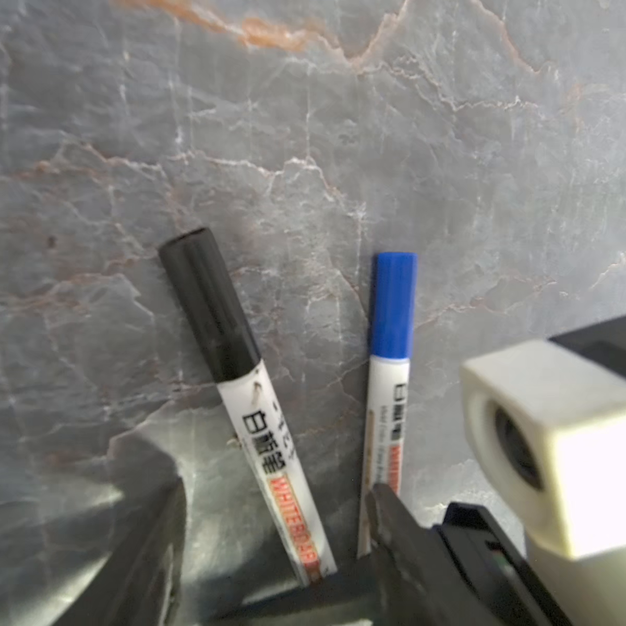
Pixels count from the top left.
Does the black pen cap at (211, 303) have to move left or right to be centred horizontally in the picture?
right
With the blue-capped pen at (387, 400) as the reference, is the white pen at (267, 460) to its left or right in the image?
left
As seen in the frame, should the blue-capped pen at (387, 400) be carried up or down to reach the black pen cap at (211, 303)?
up
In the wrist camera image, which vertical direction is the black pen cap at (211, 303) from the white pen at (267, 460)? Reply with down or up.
up
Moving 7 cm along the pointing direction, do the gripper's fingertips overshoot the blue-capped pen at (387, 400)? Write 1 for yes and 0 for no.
1
